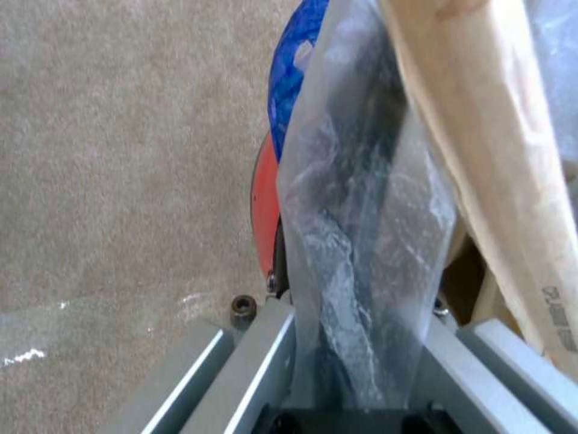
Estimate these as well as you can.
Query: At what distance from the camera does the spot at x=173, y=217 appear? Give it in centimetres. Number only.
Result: 37.4
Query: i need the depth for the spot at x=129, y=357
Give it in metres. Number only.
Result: 0.340
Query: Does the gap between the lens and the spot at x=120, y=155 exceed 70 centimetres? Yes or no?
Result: no
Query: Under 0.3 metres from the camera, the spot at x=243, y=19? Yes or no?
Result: no
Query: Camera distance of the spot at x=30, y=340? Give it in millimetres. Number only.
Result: 316
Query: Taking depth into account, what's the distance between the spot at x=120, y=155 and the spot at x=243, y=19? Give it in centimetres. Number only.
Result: 23.1
